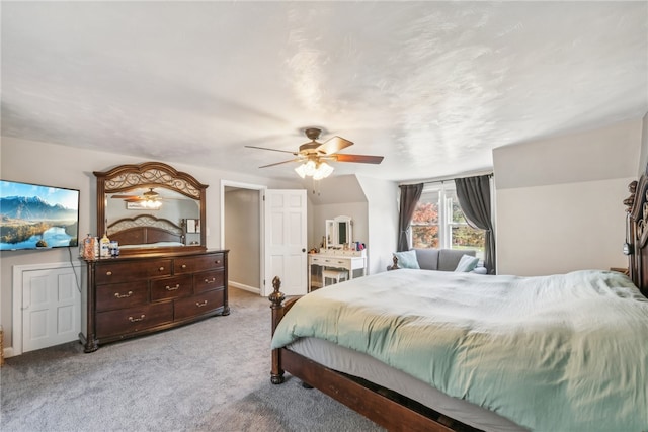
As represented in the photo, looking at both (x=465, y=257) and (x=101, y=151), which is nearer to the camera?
(x=101, y=151)

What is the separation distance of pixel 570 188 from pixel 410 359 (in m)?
3.32

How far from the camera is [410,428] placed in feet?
5.22

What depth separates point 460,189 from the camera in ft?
16.7

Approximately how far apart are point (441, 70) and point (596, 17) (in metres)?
0.67

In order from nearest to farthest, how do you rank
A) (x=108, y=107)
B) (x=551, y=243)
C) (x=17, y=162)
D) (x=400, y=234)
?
(x=108, y=107)
(x=17, y=162)
(x=551, y=243)
(x=400, y=234)

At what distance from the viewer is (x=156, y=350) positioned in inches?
119

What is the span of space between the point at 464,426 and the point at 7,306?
4239mm

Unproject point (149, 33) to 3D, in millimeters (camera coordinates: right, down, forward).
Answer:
(-834, -870, 1347)

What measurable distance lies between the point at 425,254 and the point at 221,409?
4.26 metres

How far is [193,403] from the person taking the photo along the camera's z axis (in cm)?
213

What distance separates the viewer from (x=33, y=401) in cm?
216

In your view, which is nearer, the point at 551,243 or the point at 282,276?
the point at 551,243

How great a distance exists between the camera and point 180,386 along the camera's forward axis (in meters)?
2.35

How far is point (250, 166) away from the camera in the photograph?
441 centimetres

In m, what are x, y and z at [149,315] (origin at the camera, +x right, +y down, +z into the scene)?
(-2.11, 1.20, 3.41)

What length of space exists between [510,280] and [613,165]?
1769 millimetres

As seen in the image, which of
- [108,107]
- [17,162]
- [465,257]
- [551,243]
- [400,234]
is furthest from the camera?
[400,234]

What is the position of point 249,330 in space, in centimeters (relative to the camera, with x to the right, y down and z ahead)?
(-96, 147, 363)

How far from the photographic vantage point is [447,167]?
4508mm

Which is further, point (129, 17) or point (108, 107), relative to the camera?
point (108, 107)

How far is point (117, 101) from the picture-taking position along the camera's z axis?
2.09 meters

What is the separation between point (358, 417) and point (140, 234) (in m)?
3.43
